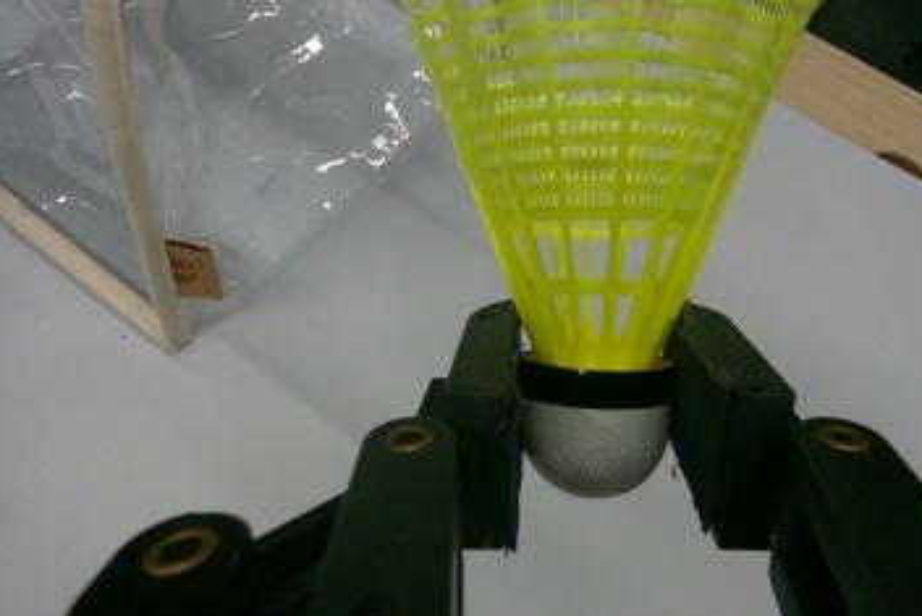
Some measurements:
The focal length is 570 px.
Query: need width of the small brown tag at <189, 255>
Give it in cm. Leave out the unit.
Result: 1.9
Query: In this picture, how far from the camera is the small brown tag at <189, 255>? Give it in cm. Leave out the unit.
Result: 23.6
